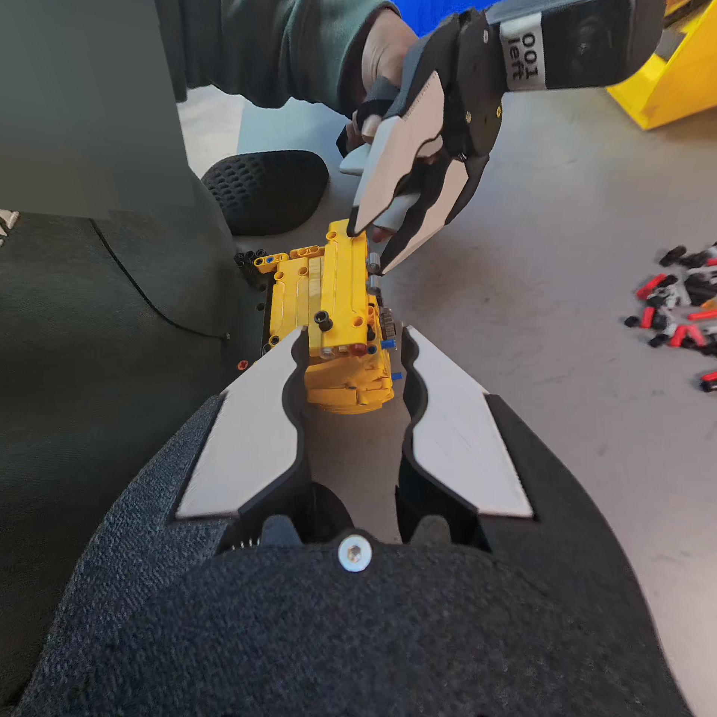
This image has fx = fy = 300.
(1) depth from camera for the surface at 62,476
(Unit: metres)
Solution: 0.139 m from the camera.
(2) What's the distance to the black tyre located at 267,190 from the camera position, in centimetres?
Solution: The camera is 34.7 cm from the black tyre located at 267,190.
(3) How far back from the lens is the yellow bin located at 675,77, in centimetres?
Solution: 23.5 cm from the camera.
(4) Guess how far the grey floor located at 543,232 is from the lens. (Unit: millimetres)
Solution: About 259 mm from the camera.
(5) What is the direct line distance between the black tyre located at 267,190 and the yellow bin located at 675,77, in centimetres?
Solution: My estimate is 37.0 cm.
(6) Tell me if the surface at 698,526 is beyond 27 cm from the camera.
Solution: no
